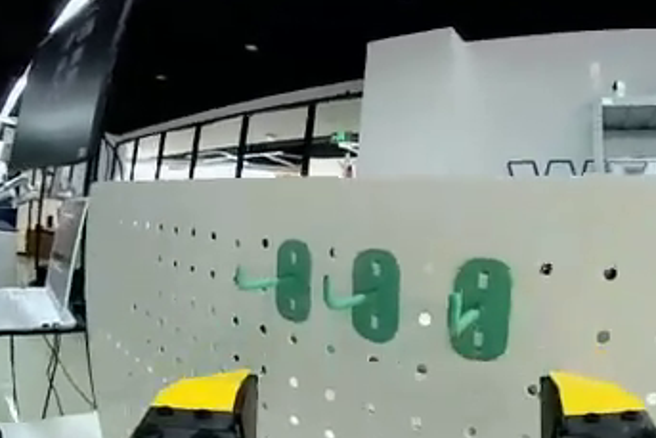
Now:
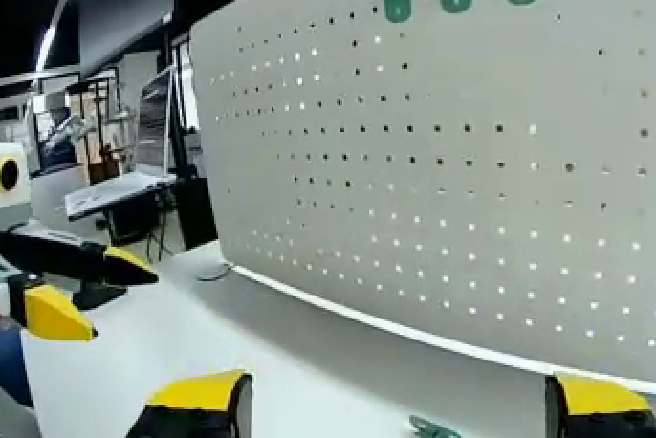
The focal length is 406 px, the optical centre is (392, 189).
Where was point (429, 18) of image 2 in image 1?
[333, 334]
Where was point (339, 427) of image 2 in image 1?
out of view
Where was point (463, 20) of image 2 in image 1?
[382, 357]
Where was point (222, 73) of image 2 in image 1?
[108, 263]
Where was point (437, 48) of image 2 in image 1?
[339, 381]
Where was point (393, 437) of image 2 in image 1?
out of view
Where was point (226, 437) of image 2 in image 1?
on the gripper
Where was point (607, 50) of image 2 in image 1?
out of view
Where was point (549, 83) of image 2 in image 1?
out of view
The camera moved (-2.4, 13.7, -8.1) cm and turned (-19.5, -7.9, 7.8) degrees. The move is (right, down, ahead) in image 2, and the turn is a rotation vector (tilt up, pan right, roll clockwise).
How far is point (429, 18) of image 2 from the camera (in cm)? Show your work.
In image 1: (333, 334)
Lens distortion: too large to triangulate
Depth: about 29.2 cm
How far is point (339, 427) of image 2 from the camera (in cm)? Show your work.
In image 1: out of view, so can't triangulate
Depth: about 27.0 cm
